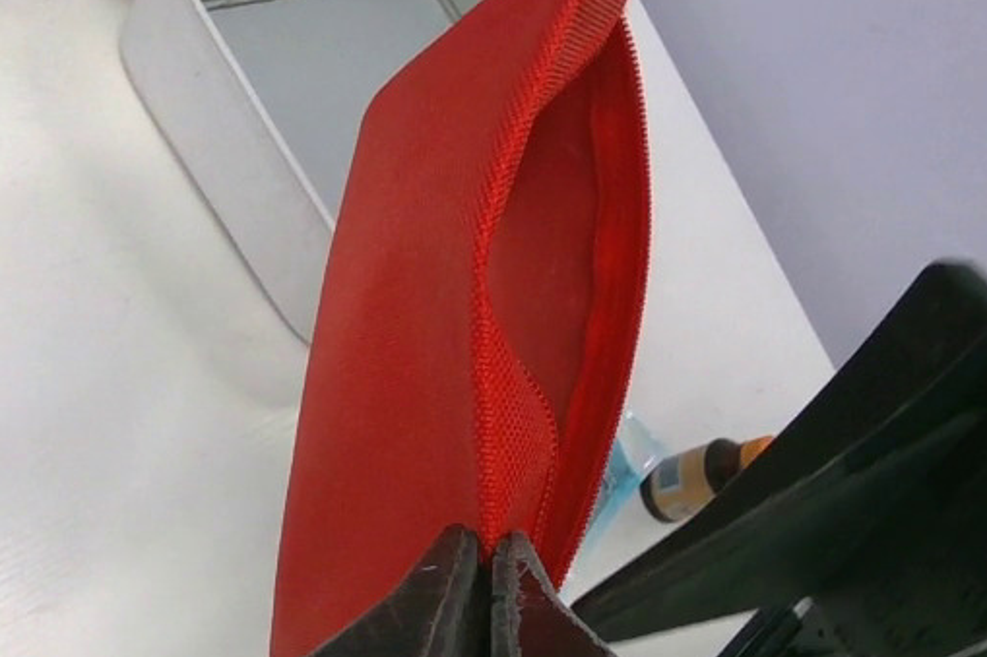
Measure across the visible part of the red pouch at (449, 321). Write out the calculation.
Physical size ≈ 7.2 cm
Endpoints: (322, 299), (633, 354)
Size in the image = √((633 − 322)² + (354 − 299)²) = 316 px
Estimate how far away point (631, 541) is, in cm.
56.3
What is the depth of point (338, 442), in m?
0.18
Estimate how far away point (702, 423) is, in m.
0.64
